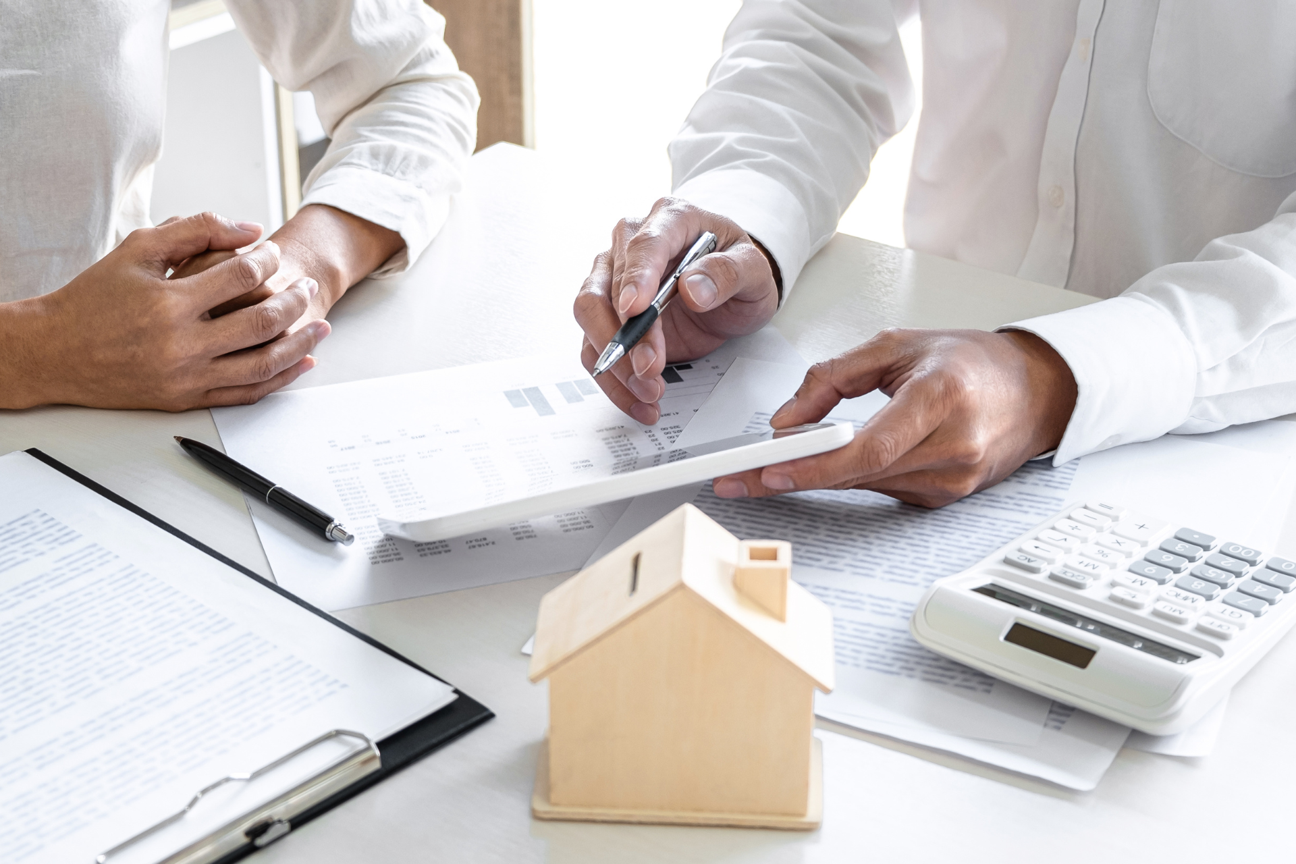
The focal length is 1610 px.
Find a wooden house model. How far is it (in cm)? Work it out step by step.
Location: (683, 683)
Opposite edges: (647, 820), (722, 528)
Apparent span = √((722 − 647)² + (820 − 528)²) = 301 px
Actual span ≈ 11.3 cm
Depth = focal length × actual span ÷ apparent span = 1610 × 11.3 ÷ 301 = 60.4 cm
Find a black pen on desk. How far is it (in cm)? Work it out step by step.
Location: (267, 491)
Opposite edges: (174, 437), (353, 542)
Apparent span = √((353 − 174)² + (542 − 437)²) = 208 px
Actual span ≈ 9.9 cm
Depth = focal length × actual span ÷ apparent span = 1610 × 9.9 ÷ 208 = 76.6 cm
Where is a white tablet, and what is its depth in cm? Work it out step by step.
Location: (632, 478)
Opposite edges: (387, 532), (853, 428)
Apparent span = √((853 − 387)² + (532 − 428)²) = 477 px
Actual span ≈ 20.9 cm
Depth = focal length × actual span ÷ apparent span = 1610 × 20.9 ÷ 477 = 70.5 cm
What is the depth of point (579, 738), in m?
0.605
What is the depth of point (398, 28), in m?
1.120
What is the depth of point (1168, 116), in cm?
103.7
